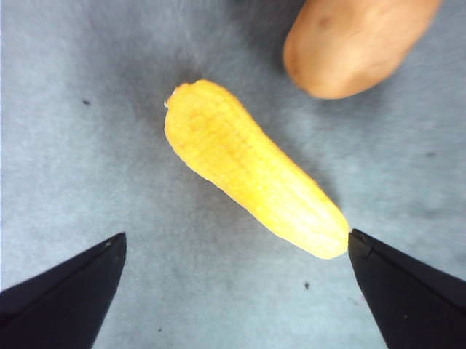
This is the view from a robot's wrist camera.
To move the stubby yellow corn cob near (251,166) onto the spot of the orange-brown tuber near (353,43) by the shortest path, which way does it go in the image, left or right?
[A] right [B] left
A
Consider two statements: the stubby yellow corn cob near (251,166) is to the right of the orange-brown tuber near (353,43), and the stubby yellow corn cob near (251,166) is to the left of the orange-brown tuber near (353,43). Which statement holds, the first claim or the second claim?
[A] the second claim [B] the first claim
A
